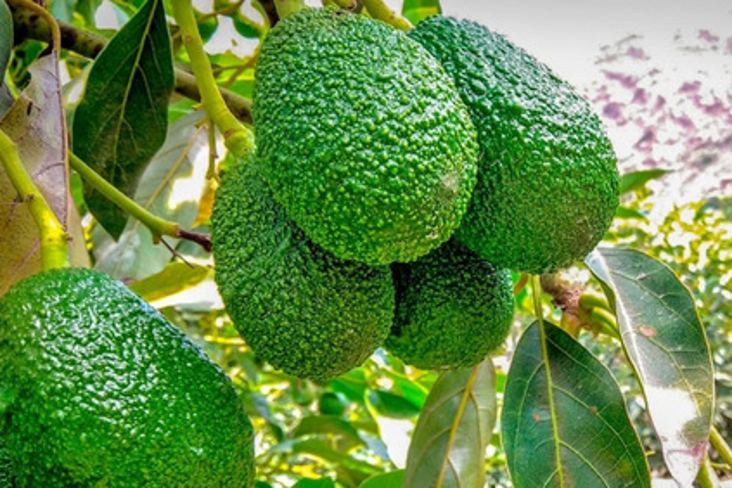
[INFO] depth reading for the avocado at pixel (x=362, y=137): 0.43 m.
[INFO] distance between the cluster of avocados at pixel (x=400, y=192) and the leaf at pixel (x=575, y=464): 0.18 m.
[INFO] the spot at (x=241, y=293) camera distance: 0.46 m.
